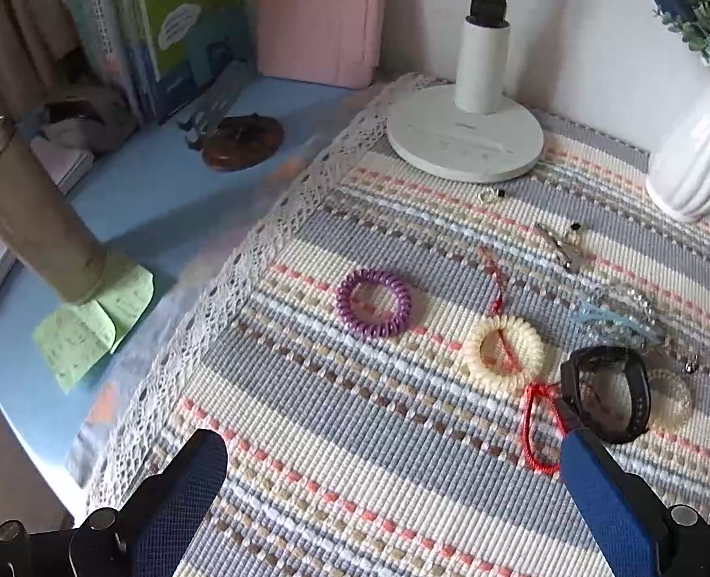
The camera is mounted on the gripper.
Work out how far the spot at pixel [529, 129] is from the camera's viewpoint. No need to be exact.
approximately 353 mm

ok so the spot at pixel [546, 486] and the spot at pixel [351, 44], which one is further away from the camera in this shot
the spot at pixel [351, 44]

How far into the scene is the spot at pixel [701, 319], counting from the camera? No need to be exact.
approximately 244 mm

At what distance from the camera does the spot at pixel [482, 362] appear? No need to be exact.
approximately 244 mm

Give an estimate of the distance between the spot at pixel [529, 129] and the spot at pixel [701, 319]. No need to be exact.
approximately 249 mm

